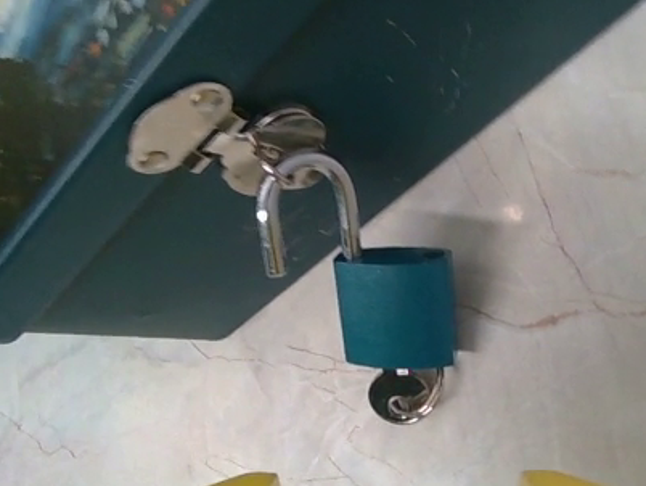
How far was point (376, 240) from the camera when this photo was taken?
0.16 meters

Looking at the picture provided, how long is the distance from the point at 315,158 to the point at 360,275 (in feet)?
0.08

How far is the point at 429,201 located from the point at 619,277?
4.9 centimetres

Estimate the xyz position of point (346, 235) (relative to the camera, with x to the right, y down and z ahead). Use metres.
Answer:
(0.005, -0.001, 0.131)

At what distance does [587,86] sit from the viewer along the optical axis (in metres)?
0.13

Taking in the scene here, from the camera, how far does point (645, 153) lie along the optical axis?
115 millimetres

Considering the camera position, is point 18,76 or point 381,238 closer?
point 18,76

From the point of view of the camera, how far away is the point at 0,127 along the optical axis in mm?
133

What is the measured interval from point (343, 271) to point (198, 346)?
8.9cm

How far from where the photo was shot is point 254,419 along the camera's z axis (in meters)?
0.18

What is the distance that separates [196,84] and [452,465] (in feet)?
0.30

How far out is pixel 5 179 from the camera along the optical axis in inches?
5.03

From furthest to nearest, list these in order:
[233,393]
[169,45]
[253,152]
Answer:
[233,393]
[253,152]
[169,45]

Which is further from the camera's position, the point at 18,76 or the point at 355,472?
the point at 355,472

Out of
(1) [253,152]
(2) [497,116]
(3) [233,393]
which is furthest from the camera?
(3) [233,393]

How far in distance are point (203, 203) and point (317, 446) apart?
0.07 m

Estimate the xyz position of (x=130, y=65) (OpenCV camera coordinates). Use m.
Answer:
(-0.029, -0.027, 0.100)

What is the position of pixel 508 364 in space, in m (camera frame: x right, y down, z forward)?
(0.039, 0.025, 0.128)

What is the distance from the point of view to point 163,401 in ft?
0.70

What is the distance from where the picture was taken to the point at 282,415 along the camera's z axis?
0.567ft

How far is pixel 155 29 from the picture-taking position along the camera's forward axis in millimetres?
96

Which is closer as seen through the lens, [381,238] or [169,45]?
[169,45]

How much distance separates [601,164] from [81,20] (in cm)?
9.9
